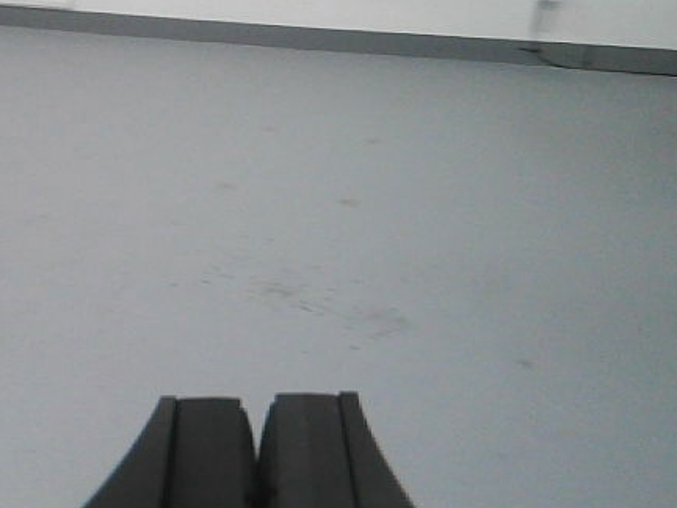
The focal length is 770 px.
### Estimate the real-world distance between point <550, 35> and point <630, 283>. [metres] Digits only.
1.7

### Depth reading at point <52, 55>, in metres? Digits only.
3.2

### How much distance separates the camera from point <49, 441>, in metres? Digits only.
1.3

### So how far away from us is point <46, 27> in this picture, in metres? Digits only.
3.5

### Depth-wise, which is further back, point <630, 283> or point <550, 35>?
point <550, 35>

